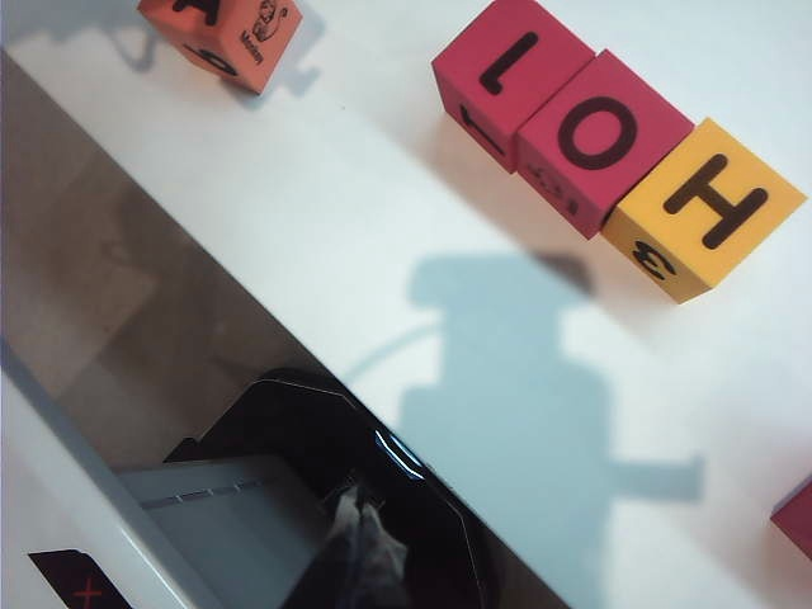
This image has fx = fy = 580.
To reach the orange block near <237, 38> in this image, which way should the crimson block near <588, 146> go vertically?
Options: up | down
up

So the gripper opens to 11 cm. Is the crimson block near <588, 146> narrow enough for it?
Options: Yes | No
Yes

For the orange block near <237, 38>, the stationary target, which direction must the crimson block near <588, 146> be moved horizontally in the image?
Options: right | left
left

